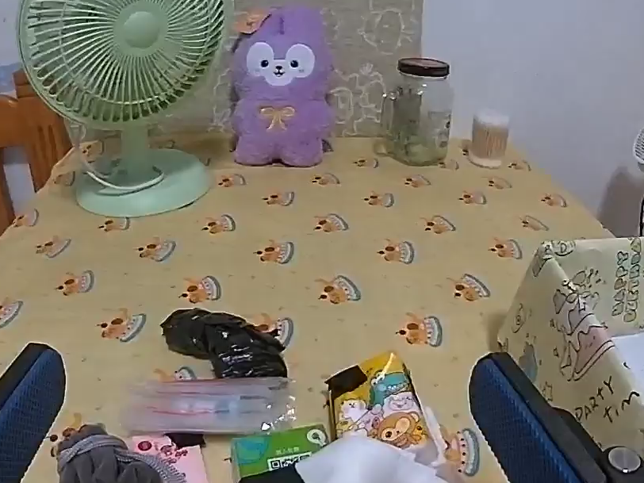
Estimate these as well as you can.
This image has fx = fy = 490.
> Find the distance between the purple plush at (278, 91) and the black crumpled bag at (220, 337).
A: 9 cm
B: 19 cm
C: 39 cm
C
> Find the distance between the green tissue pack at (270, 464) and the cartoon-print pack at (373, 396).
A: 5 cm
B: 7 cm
B
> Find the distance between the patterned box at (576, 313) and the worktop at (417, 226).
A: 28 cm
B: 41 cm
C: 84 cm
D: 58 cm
A
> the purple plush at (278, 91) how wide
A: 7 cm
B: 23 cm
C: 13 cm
C
